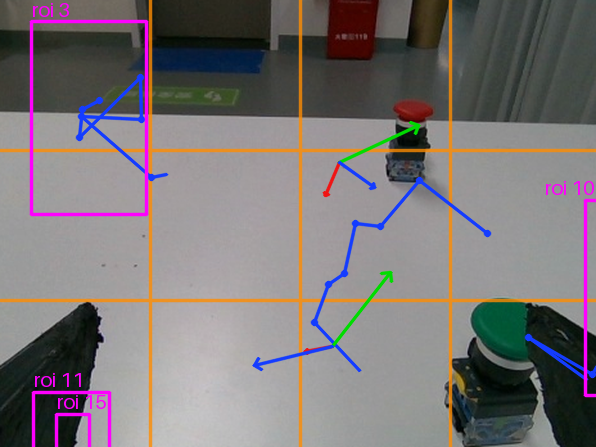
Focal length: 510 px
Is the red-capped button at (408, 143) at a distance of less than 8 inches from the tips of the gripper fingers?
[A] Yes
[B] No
B
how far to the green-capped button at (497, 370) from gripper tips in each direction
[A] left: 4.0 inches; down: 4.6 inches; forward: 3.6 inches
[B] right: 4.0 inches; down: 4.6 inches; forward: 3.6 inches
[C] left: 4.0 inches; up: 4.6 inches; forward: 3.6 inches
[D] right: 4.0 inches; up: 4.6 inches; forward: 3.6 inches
B
